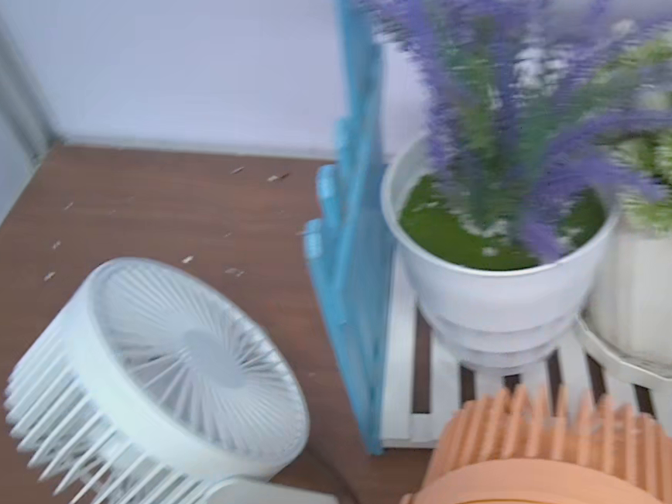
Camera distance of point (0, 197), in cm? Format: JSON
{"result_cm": 59.8}
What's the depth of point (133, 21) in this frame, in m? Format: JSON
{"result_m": 0.548}
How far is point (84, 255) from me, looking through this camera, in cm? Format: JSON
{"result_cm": 50.1}
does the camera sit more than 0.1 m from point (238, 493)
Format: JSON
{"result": true}
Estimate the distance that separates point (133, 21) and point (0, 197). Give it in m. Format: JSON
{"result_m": 0.206}
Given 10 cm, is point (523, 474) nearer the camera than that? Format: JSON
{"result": false}
